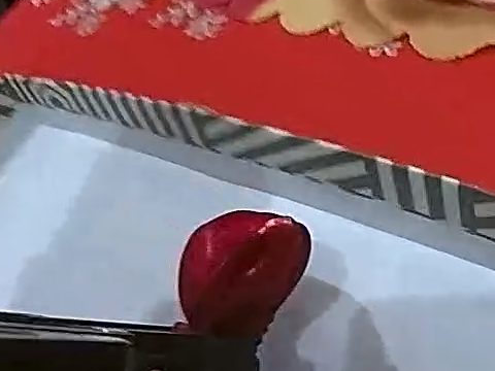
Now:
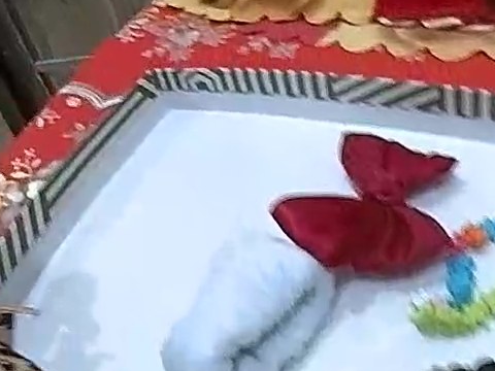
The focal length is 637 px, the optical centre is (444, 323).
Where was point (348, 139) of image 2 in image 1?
[205, 245]
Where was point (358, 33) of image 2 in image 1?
[310, 0]
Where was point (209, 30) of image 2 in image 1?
out of view
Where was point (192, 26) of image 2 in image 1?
out of view
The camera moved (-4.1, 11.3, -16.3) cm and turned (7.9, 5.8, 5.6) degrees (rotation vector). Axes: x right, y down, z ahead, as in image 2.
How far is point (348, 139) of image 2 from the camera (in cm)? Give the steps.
In image 1: (205, 245)
Lens distortion: too large to triangulate
Depth by eye ~ 34.5 cm
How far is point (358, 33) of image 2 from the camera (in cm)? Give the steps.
In image 1: (310, 0)
Lens distortion: too large to triangulate
Depth by eye ~ 45.1 cm
